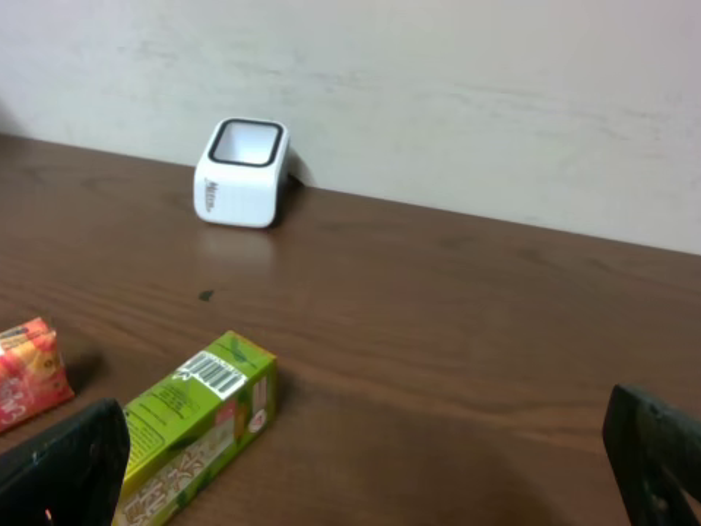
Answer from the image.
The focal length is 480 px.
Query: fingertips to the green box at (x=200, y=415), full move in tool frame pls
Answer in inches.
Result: 2.9 to the left; 3.4 down; 3.9 forward
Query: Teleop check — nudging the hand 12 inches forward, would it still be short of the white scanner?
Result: Yes
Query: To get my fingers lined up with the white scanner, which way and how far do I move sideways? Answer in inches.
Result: 4.8 to the left
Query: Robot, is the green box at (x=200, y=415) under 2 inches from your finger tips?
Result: No
